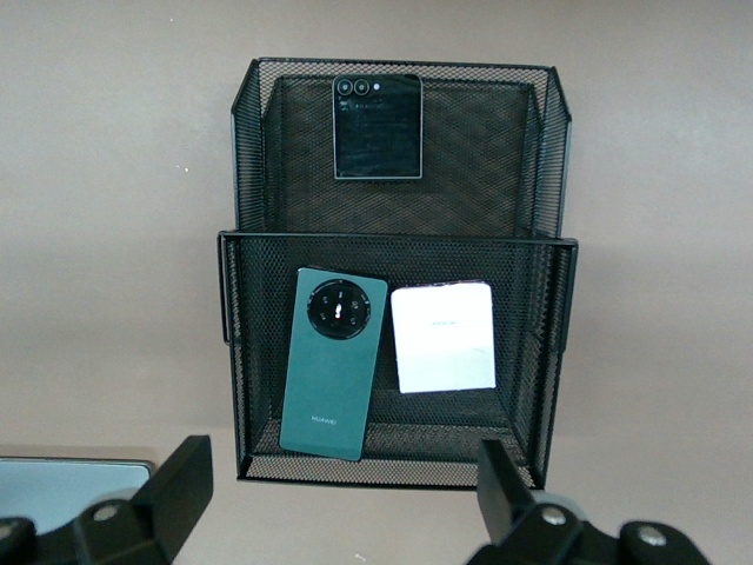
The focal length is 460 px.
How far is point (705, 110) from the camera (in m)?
0.434
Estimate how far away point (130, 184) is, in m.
0.462
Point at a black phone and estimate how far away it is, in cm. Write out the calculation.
Pixel: (378, 108)
Endpoints: (377, 74), (377, 179)
Size in the image = 179 - 74 = 105 px
True size ~ 8.4 cm
Distance = focal length * true size / size in the image = 460 * 8.4 / 105 = 36.8 cm
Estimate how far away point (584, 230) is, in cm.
46.2
